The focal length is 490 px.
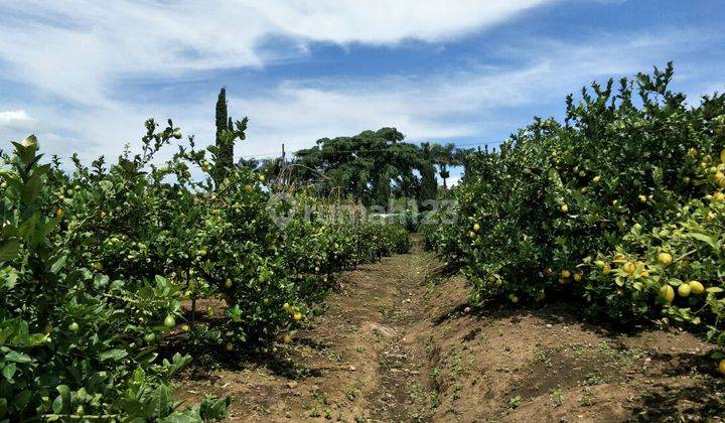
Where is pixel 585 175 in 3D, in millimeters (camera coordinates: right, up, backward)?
(2980, 478, -6570)

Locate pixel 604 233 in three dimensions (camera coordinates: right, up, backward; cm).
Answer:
(266, -24, -540)

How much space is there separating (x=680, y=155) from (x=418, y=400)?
13.6 ft

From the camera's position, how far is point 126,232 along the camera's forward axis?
459 cm

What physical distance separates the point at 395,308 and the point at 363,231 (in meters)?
6.10

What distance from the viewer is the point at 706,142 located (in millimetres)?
5223

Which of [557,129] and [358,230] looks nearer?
[557,129]

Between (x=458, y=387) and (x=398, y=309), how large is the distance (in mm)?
5070

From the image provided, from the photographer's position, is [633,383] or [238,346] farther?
[238,346]

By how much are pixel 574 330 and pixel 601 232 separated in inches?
48.7

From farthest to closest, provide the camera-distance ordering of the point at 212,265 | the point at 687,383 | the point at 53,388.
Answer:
the point at 212,265 > the point at 687,383 > the point at 53,388

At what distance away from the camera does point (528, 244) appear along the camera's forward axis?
6578 mm

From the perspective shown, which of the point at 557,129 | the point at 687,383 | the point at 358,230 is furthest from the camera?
the point at 358,230

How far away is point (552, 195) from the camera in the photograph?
20.9 feet

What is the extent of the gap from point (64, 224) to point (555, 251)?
530cm

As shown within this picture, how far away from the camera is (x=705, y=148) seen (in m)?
5.18

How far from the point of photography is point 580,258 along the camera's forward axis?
607 centimetres

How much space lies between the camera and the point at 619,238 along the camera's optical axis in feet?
17.8

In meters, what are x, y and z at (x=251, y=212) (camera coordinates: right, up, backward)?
(-1.29, -0.01, -5.72)

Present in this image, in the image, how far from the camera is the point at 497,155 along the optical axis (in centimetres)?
824

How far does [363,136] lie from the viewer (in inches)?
1977

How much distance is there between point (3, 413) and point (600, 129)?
6911mm

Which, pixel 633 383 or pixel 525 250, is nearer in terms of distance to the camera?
pixel 633 383
